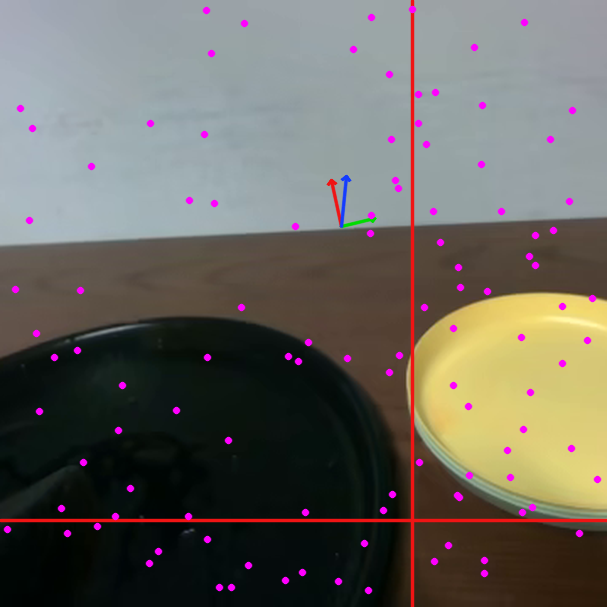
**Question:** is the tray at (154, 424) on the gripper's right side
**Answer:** no

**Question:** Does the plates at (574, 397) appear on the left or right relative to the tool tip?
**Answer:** right

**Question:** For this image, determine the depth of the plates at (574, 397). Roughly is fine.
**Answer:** ~34 centimeters

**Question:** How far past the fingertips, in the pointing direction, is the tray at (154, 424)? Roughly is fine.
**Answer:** ~23 centimeters

